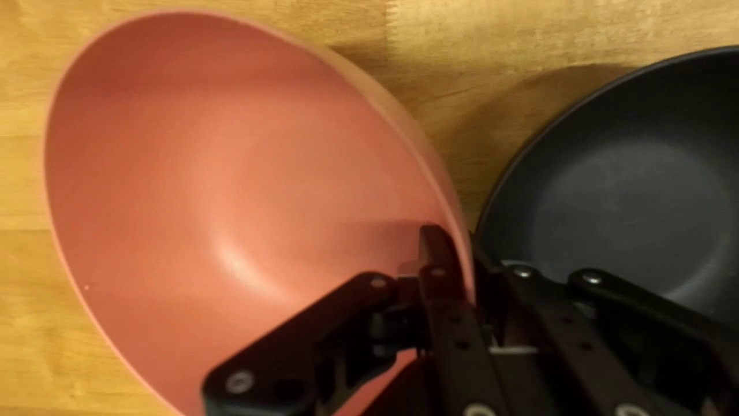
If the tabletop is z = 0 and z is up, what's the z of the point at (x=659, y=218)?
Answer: About 16 millimetres
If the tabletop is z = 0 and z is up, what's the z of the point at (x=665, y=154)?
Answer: About 16 millimetres
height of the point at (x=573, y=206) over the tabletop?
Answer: About 15 millimetres
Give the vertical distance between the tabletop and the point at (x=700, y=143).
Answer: About 21 millimetres
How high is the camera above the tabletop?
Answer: About 230 millimetres
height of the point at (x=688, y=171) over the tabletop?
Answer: About 16 millimetres
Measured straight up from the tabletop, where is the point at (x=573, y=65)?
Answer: About 0 millimetres
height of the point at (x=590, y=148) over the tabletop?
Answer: About 18 millimetres
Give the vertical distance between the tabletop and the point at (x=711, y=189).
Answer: About 17 millimetres
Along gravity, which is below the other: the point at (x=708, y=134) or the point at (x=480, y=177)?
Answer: The point at (x=480, y=177)
